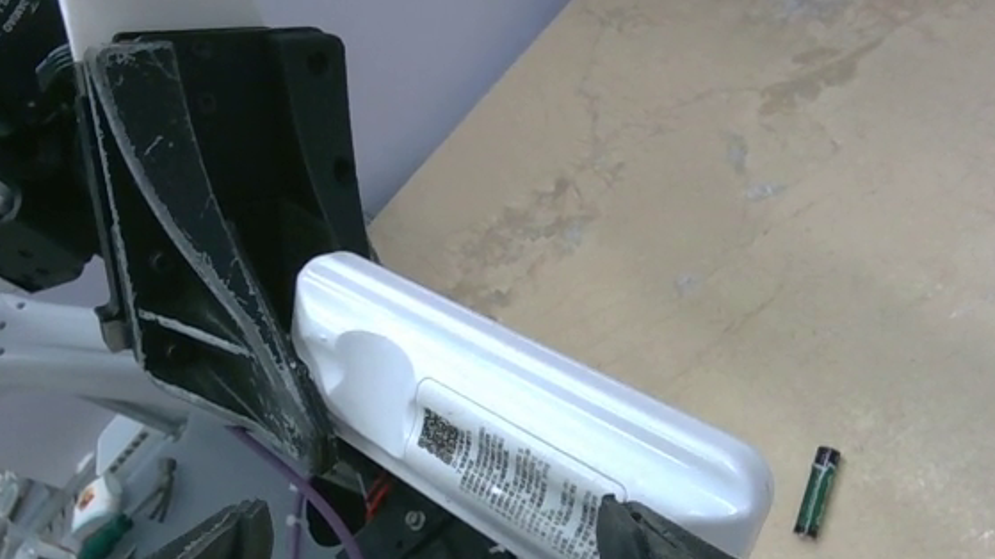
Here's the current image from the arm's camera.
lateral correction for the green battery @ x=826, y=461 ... right
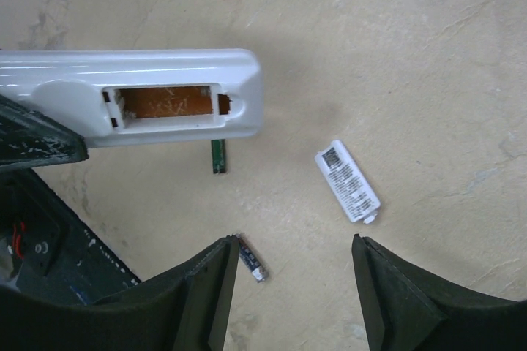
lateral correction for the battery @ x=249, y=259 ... left
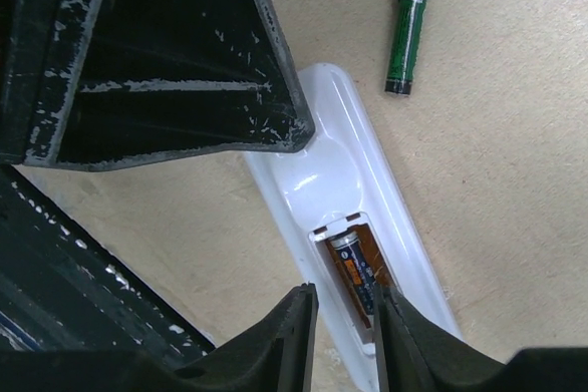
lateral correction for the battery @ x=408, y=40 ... right
